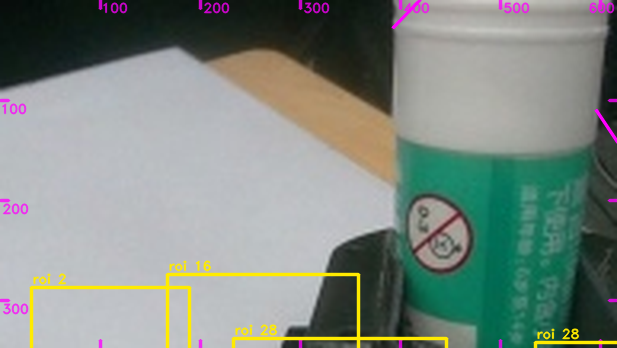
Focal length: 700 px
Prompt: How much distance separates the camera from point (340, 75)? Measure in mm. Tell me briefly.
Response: Around 1681 mm.

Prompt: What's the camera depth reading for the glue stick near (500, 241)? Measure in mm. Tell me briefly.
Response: About 81 mm.

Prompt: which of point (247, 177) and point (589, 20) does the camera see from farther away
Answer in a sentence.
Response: Point (247, 177) is deeper.

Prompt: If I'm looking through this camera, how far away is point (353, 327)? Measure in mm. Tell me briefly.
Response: About 77 mm from the camera.

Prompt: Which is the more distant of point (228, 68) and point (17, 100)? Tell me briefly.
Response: point (228, 68)

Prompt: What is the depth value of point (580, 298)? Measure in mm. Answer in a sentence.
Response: It's roughly 87 mm from the lens.

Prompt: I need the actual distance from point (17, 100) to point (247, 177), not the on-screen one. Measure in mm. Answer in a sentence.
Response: It comes to 188 mm.

